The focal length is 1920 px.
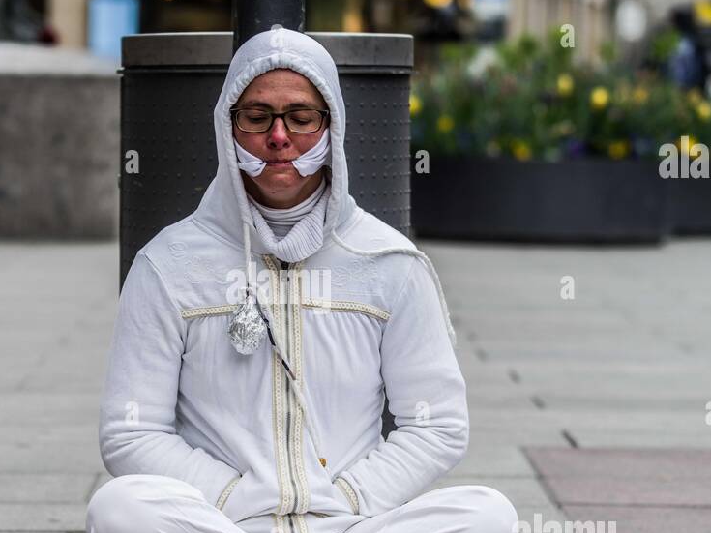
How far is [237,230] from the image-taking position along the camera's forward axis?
4.08m

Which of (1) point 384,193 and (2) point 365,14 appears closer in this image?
(1) point 384,193

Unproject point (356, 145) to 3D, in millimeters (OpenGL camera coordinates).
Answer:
(2, 313, -4991)

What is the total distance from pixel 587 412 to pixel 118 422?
3.68 metres

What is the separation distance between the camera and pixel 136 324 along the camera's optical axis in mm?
4034

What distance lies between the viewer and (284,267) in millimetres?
4105

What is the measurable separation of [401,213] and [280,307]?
1083 millimetres

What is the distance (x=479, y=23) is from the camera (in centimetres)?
2987

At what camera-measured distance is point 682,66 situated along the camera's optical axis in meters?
34.4

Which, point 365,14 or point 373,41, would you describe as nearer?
point 373,41

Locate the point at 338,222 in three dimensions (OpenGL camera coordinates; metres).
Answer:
(-0.04, 0.10, -4.11)

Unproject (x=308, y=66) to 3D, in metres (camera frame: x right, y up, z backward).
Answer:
(-0.10, 0.41, -3.91)

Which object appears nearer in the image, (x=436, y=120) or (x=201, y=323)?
(x=201, y=323)

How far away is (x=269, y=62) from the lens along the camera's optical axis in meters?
3.91

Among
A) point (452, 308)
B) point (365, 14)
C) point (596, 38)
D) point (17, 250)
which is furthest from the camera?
point (596, 38)

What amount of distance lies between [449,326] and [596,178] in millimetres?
10523

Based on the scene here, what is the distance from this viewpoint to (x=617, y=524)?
5493mm

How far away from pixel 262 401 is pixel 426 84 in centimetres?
1171

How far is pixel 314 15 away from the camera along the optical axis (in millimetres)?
31566

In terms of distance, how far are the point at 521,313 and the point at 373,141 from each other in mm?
5569

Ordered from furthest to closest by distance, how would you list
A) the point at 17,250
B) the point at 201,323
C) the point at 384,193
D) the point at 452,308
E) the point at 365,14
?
1. the point at 365,14
2. the point at 17,250
3. the point at 452,308
4. the point at 384,193
5. the point at 201,323

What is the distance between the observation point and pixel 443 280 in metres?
12.1

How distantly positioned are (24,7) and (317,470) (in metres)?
14.5
